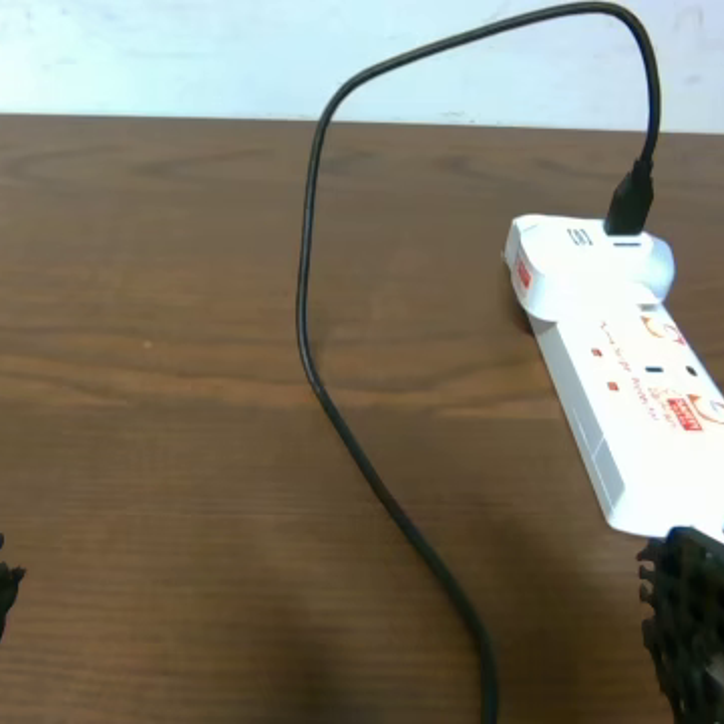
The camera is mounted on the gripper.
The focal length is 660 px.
State the lateral offset of the white adapter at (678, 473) with respect to the gripper tips. Answer in a sentence. Answer: The TCP must translate sideways to align with the white adapter, by 5.2in to the right.
State the lateral offset of the black plug at (634, 192) with respect to the gripper tips. Answer in a sentence. Answer: The TCP must translate sideways to align with the black plug at (634, 192), by 5.7in to the right.
So how far away from us is the black plug at (634, 192) in this picture? Answer in a sentence. Answer: From where the picture was taken, the black plug at (634, 192) is about 11.7in away.
I need the approach-axis distance from the fingertips to the white adapter. Answer in a sentence. Answer: The remaining forward travel before the fingers are even with the white adapter is 4.9in.
How much do I need to move up or down, in my own frame, to center the gripper on the black plug at (634, 192)? Answer in a sentence. Answer: Relative to where the jaws point in the wrist view, the black plug at (634, 192) is 0.7in up.
